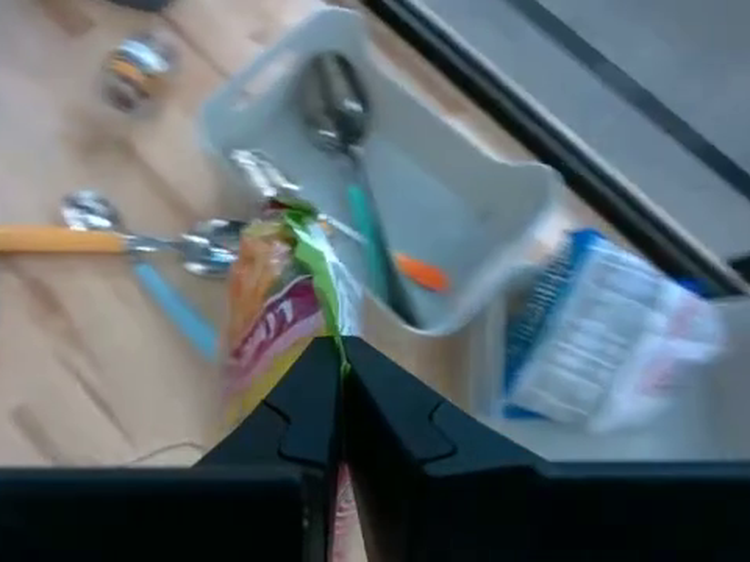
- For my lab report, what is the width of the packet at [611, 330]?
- 4.3 inches
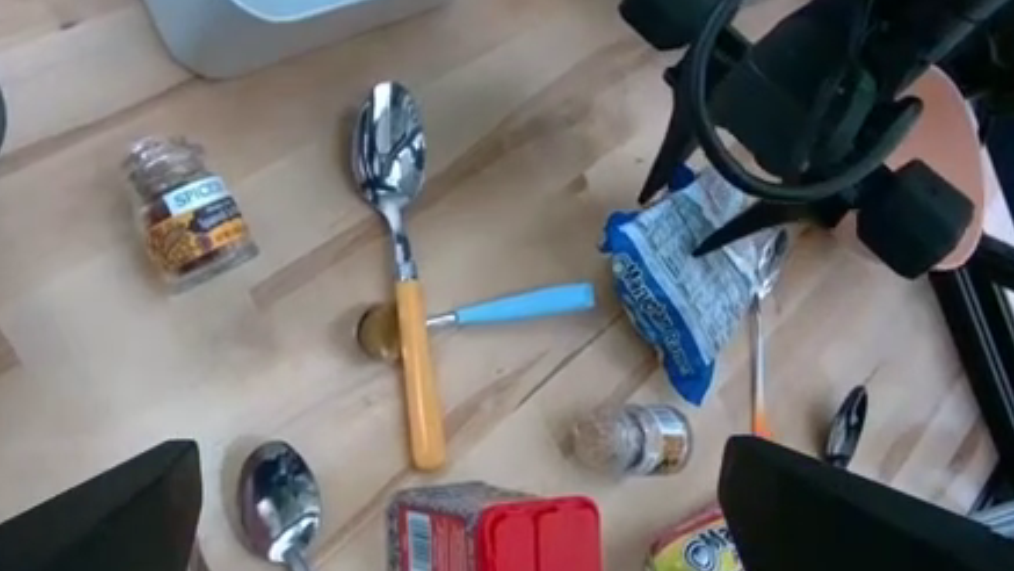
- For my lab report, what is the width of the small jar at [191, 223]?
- 1.5 inches
